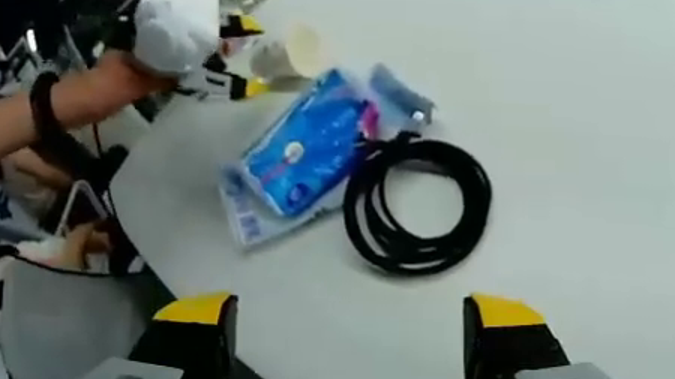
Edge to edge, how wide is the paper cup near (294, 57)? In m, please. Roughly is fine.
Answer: approximately 0.05 m
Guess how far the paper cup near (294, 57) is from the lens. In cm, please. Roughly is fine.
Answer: approximately 38 cm
